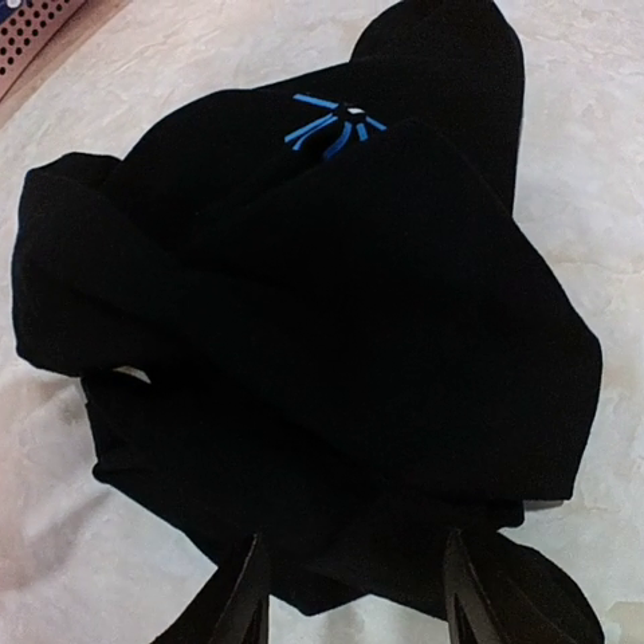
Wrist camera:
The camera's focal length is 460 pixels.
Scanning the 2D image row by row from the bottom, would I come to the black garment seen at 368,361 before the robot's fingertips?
no

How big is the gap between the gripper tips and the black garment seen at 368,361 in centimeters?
roughly 5.4cm

